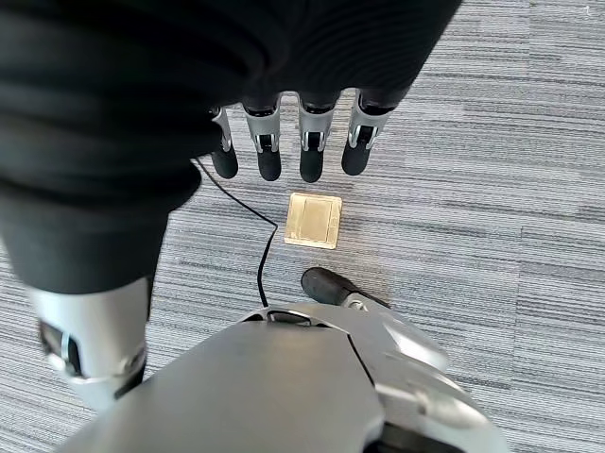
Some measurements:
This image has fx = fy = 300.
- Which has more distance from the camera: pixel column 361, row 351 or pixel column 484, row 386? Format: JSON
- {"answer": "pixel column 484, row 386"}
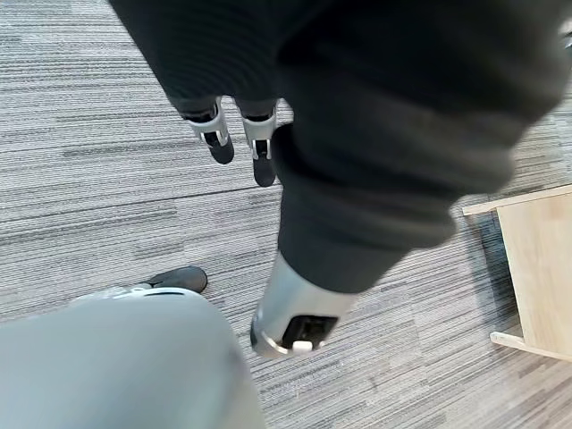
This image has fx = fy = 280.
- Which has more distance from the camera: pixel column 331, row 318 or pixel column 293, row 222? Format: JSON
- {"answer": "pixel column 331, row 318"}
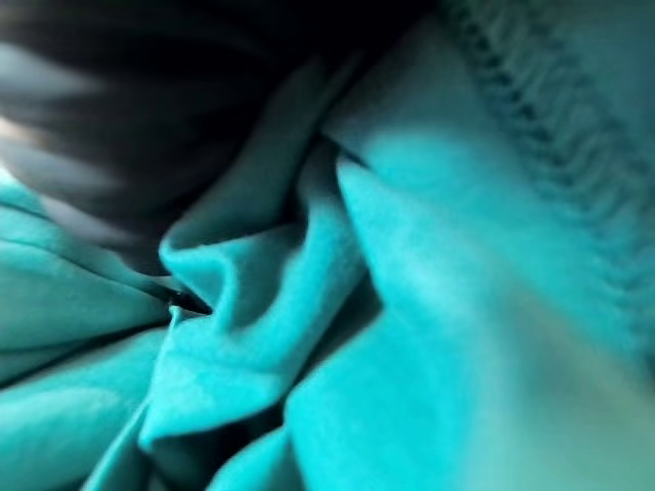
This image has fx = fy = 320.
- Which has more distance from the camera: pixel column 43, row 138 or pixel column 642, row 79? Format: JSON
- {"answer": "pixel column 43, row 138"}
